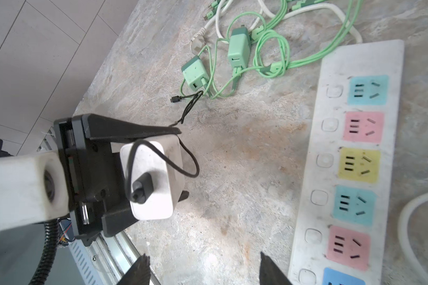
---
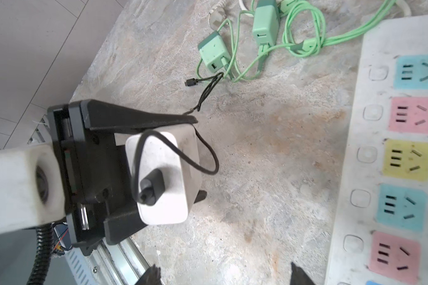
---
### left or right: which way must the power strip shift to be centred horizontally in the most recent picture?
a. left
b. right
a

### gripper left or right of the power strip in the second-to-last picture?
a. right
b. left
b

